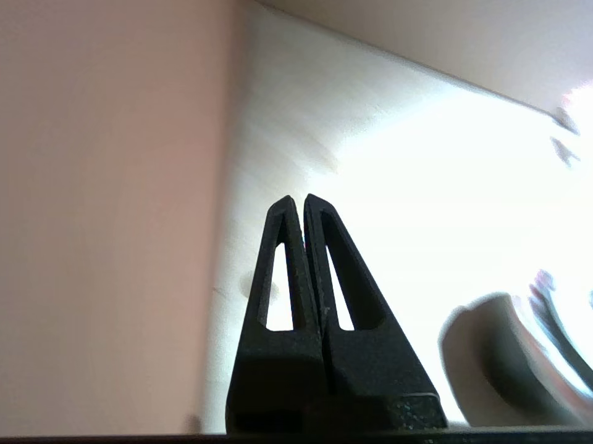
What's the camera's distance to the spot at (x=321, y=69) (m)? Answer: approximately 1.064 m
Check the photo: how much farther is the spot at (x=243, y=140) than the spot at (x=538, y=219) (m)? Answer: approximately 0.130 m
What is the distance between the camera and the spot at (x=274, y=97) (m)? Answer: approximately 1.022 m
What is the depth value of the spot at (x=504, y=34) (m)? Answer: approximately 0.905 m
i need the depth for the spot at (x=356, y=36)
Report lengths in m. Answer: approximately 1.121 m
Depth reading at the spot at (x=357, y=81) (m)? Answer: approximately 1.037 m
